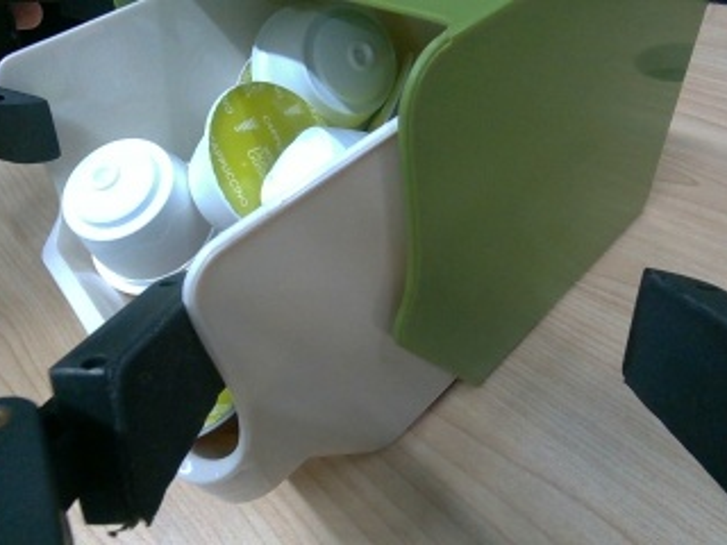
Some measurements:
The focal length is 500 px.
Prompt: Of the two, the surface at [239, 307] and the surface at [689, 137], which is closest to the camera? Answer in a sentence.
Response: That would be the surface at [239, 307].

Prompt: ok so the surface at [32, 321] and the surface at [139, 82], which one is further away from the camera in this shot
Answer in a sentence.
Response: The more distant is the surface at [32, 321].

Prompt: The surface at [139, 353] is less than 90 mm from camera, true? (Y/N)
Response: Y

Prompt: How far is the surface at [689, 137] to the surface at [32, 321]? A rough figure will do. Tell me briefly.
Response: Roughly 343 mm.

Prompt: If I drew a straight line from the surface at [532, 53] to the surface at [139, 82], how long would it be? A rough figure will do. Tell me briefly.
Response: Estimated: 138 mm.

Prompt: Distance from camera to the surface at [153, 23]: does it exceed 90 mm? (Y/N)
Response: Y

